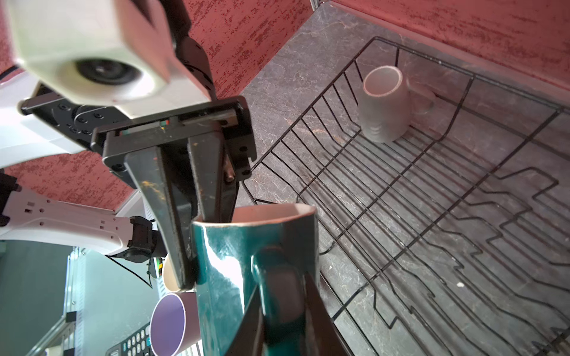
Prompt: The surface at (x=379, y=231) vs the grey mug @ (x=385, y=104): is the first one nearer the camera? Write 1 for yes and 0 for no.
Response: 0

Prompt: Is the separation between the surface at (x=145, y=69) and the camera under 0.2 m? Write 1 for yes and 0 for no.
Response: 1

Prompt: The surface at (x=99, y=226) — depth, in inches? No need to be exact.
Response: 15 in

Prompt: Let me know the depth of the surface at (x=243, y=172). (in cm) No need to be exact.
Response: 18 cm

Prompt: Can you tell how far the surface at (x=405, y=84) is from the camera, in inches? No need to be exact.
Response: 11 in

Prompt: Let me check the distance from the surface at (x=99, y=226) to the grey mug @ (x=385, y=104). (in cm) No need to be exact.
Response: 53 cm

